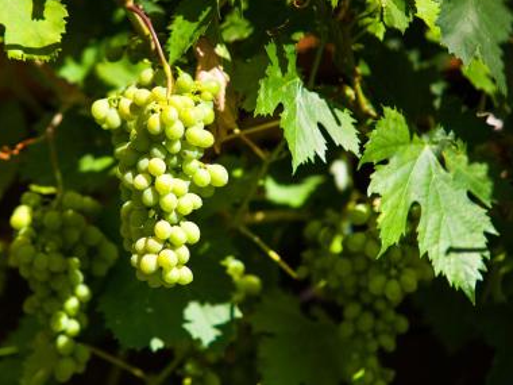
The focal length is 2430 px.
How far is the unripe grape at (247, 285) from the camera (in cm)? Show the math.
Opposite edges: (236, 284), (262, 284)
Real size ~ 2.1 cm
Size in the image = 262 - 236 = 26 px
Depth = focal length * real size / size in the image = 2430 * 2.1 / 26 = 196.3 cm
